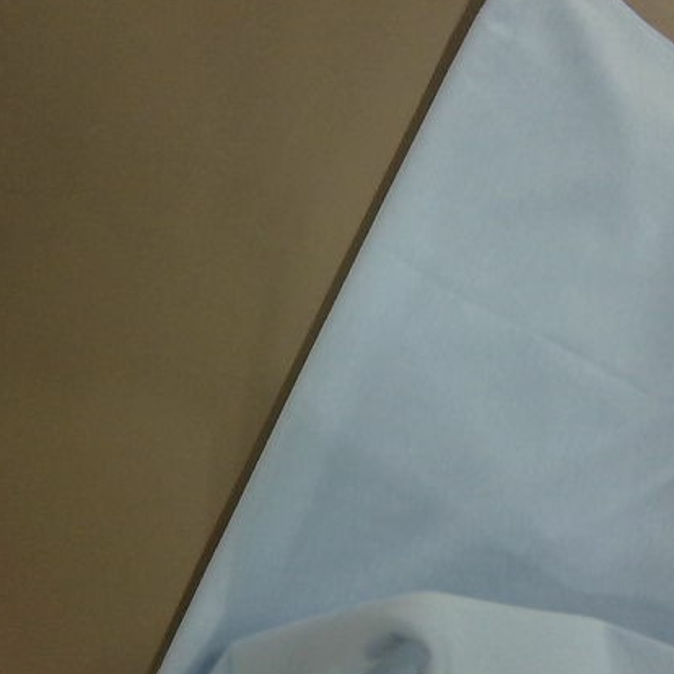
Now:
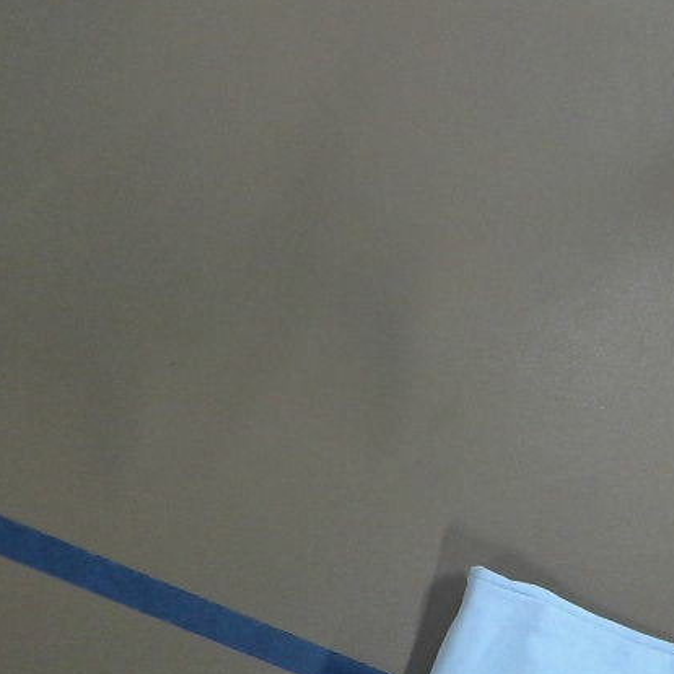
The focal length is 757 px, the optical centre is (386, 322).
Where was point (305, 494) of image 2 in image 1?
out of view
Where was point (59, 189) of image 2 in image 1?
out of view
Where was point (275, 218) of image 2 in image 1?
out of view
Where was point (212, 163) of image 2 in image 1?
out of view
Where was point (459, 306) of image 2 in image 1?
out of view
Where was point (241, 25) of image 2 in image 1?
out of view
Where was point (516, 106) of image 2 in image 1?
out of view
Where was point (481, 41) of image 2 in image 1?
out of view
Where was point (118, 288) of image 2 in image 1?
out of view
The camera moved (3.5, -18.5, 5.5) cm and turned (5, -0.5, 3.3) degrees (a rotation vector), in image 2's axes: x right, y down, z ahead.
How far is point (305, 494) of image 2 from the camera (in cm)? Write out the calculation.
Match in image 1: out of view, so can't triangulate
Depth by eye ≈ 24.4 cm
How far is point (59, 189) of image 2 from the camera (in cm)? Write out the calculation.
Match in image 1: out of view, so can't triangulate
Depth by eye ≈ 24.7 cm
